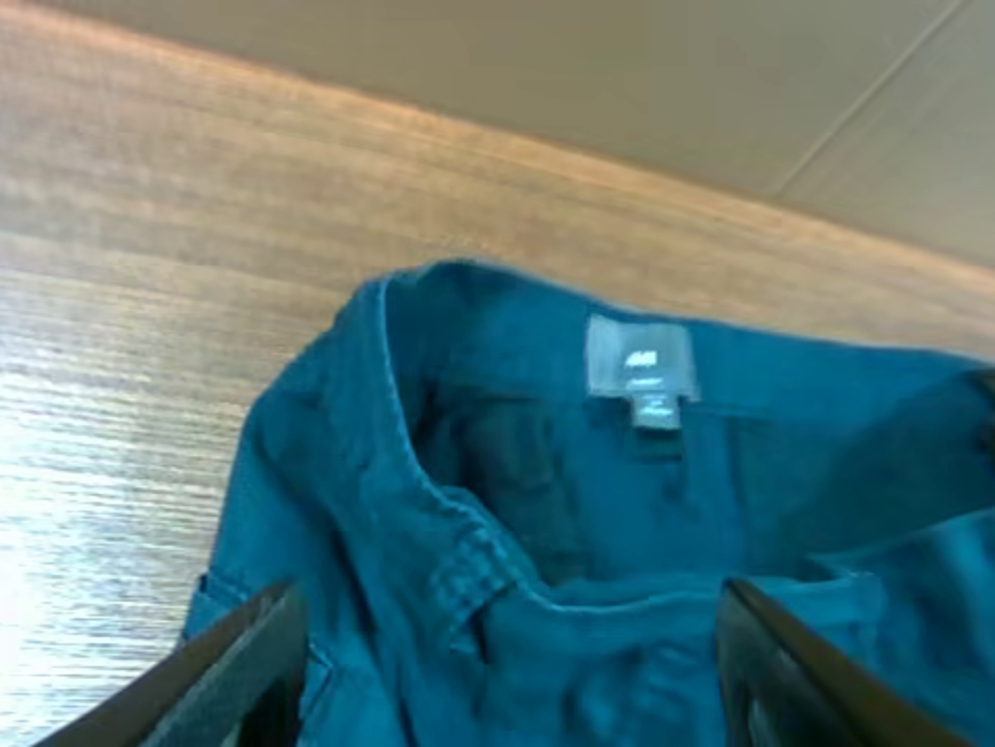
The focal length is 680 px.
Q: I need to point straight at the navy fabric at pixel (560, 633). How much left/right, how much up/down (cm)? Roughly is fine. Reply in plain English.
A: You point straight at the navy fabric at pixel (560, 633) after moving 1cm right and 3cm down.
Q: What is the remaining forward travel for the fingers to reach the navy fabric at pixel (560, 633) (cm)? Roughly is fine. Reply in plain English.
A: Looking down the gripper's axis, the fingertips are behind the navy fabric at pixel (560, 633) by 3cm.
